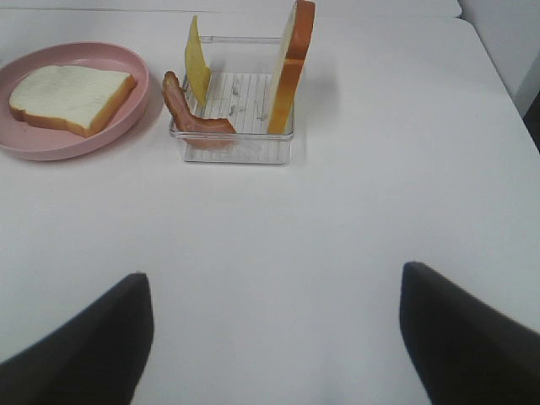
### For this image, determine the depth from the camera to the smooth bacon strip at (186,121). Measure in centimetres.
~44.9 centimetres

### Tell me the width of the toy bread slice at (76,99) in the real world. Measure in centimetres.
~12.9 centimetres

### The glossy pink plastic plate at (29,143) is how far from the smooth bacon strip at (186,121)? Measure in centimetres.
~19.3 centimetres

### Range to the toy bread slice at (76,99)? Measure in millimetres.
~504 millimetres

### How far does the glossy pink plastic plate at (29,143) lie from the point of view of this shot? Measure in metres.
~0.488 metres

